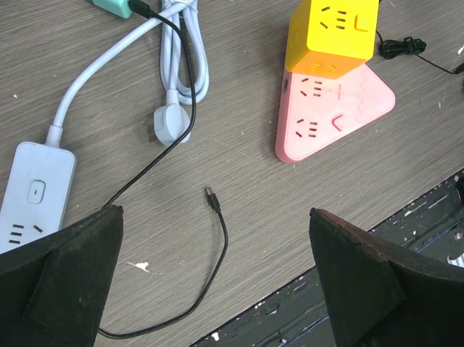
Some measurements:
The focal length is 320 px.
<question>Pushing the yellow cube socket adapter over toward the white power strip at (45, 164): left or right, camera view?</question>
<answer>Left</answer>
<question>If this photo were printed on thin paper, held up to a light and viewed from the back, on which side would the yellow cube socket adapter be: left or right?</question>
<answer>Left</answer>
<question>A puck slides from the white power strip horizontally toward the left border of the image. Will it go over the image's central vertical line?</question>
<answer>No</answer>
